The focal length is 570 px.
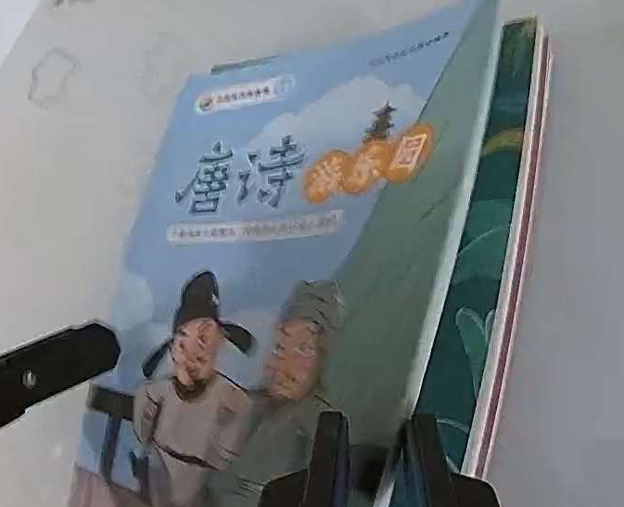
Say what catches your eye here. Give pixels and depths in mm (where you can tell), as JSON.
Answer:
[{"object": "light-blue poetry book", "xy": [268, 277]}, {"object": "green book", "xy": [481, 295], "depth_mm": 161}]

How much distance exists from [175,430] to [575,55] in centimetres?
20.0

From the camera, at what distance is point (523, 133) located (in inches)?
6.79

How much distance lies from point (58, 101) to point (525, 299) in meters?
0.40

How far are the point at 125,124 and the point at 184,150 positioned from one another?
0.11 meters

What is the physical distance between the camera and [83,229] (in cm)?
31.9

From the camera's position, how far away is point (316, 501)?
8.9 centimetres

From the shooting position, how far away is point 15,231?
0.38 meters

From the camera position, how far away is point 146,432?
0.20 metres

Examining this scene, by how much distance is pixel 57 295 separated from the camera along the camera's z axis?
1.017 feet

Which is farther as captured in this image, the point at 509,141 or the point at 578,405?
the point at 509,141

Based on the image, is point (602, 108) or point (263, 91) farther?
point (263, 91)

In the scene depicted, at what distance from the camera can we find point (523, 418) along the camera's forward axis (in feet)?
0.51

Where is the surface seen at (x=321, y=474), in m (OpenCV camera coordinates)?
(0.001, 0.039, 0.097)

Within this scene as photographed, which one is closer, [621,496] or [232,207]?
[621,496]

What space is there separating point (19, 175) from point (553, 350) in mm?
408

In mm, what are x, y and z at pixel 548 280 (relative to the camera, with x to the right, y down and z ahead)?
(73, 8, 166)

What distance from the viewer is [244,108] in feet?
0.79
